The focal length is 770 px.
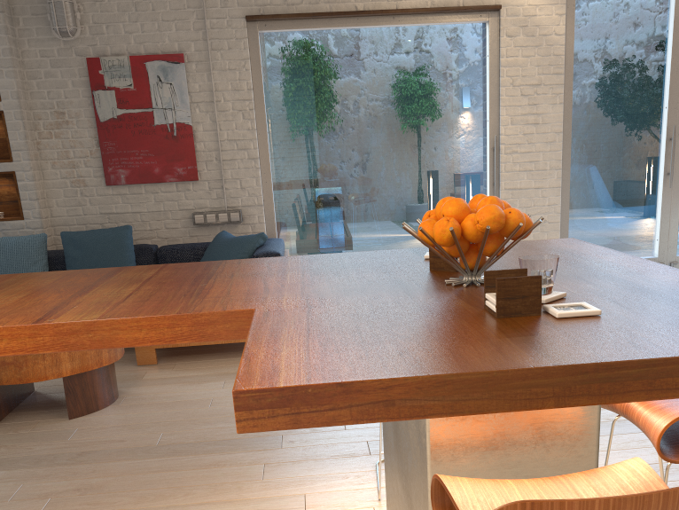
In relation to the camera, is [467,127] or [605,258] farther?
[467,127]

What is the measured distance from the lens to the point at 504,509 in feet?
3.51

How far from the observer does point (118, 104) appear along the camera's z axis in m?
6.56

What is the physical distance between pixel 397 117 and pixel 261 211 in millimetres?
1376

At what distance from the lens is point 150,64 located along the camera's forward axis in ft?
21.4

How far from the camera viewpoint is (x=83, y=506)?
2.94 meters

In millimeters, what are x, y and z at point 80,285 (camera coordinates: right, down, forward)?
(-795, 97, 2438)

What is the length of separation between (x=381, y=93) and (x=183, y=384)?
3253 millimetres

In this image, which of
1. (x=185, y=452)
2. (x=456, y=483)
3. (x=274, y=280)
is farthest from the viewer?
(x=185, y=452)

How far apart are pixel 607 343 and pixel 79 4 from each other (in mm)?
6040

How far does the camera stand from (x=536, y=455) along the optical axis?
158 cm

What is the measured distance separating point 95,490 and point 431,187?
447 centimetres

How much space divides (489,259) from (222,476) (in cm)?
172

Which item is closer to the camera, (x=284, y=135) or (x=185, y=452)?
(x=185, y=452)

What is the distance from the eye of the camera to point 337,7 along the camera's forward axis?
6594 millimetres

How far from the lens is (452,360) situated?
4.21 ft

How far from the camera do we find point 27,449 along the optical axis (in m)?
3.65

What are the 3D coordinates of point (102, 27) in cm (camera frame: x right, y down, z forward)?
(-182, -170, 652)

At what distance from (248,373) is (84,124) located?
18.9 ft

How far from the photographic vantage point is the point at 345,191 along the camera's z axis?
685 centimetres

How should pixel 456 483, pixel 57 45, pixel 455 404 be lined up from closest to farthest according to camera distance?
pixel 455 404 → pixel 456 483 → pixel 57 45

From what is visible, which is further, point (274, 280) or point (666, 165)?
point (666, 165)

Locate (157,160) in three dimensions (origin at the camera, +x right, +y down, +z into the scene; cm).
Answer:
(-147, -74, 661)
